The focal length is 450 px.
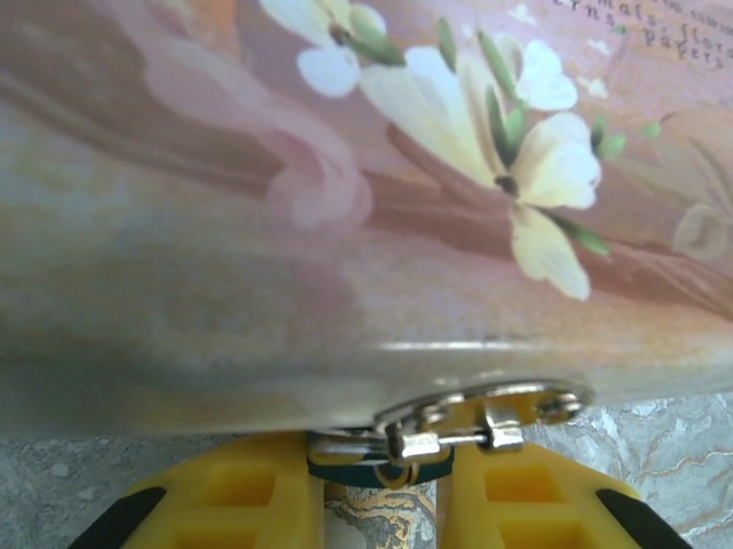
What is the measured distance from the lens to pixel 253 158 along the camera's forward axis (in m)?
0.05

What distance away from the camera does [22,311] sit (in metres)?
0.04

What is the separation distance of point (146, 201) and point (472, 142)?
0.129 ft

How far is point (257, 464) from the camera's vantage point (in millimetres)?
71

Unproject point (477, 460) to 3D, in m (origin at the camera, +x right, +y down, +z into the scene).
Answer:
(0.017, 0.029, 0.071)

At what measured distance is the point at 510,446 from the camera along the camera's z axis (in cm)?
6.0

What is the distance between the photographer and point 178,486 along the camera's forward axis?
64 millimetres

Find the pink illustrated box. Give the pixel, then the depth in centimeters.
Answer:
(344, 172), 5.1 centimeters

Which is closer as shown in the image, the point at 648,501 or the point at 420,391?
the point at 420,391

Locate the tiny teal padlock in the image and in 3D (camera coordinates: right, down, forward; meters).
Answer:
(344, 469), at (-0.005, 0.033, 0.075)

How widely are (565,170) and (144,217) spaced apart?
0.171 feet

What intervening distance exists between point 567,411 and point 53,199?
0.206ft

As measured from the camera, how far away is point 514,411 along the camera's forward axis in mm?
57

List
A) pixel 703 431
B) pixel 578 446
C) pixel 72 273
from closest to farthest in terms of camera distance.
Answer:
pixel 72 273 → pixel 578 446 → pixel 703 431

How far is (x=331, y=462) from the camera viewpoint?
70mm

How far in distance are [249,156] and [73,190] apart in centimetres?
1.7

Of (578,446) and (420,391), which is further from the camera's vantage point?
(578,446)

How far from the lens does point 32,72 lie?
0.149 ft

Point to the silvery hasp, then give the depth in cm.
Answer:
(504, 406), 5.6 cm

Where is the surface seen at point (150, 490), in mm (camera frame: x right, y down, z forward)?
(-31, 30, 63)
